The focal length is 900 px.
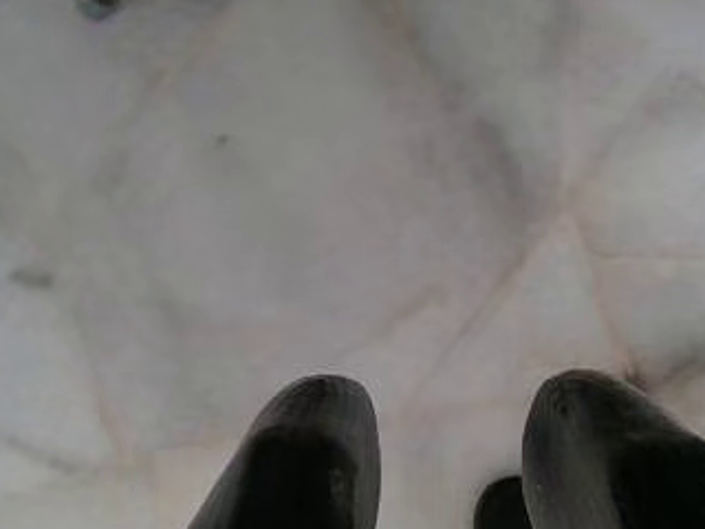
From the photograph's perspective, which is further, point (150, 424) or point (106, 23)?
point (106, 23)

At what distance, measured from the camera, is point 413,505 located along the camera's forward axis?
64.6cm

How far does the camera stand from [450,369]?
0.665m

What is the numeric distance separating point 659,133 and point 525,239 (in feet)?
0.436

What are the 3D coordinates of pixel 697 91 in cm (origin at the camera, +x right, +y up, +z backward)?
(26.7, 13.3, -69.4)

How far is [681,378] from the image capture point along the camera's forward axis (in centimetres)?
64.9

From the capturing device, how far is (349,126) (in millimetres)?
710

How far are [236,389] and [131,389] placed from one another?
3.20 inches

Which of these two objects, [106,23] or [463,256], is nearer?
[463,256]

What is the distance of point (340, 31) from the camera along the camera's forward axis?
2.385 ft

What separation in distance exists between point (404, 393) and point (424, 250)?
11.0 cm

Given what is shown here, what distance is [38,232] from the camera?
71.7 cm

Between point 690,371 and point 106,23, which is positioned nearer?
point 690,371

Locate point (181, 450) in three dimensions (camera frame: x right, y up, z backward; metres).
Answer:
(-0.128, -0.140, -0.669)

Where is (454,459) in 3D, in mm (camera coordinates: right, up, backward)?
(76, -144, -651)

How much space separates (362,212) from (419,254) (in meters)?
0.055

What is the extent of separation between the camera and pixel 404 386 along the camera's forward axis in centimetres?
66.5

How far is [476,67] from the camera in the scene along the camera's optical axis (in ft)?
2.334

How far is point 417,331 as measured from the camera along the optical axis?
2.207ft

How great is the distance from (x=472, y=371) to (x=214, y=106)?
28.9 cm

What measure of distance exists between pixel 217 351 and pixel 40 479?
16.4cm
